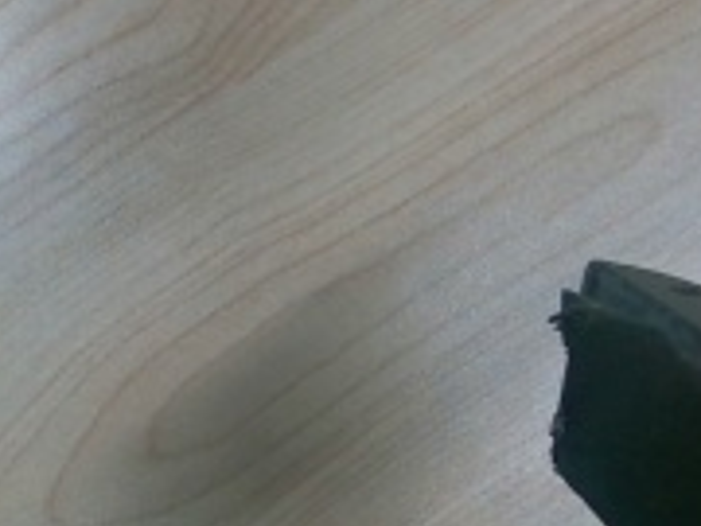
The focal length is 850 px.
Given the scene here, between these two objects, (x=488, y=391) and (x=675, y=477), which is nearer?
(x=675, y=477)

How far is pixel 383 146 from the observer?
15.4 cm

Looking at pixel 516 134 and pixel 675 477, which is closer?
pixel 675 477

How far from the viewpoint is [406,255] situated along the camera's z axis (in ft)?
0.50

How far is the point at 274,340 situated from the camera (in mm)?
148

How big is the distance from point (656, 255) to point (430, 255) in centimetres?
3.9

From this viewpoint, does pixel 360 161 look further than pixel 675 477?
Yes

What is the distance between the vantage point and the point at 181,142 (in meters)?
0.15

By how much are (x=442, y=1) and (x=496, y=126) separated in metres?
0.02

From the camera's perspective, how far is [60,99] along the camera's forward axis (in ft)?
0.49

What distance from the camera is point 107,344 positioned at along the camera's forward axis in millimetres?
144

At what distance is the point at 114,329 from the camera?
0.476ft

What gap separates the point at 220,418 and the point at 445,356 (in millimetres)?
41

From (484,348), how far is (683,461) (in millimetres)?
66

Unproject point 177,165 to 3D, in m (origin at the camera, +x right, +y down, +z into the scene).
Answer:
(-0.031, -0.017, 0.150)

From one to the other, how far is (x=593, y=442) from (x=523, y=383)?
2.01 inches

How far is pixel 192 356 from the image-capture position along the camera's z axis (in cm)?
14.6

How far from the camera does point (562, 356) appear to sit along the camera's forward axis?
154 mm

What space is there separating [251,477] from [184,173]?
0.06 metres

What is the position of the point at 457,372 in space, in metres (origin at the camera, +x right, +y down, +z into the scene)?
(0.018, 0.019, 0.151)

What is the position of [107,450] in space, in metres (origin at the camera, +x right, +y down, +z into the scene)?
(-0.043, 0.033, 0.142)
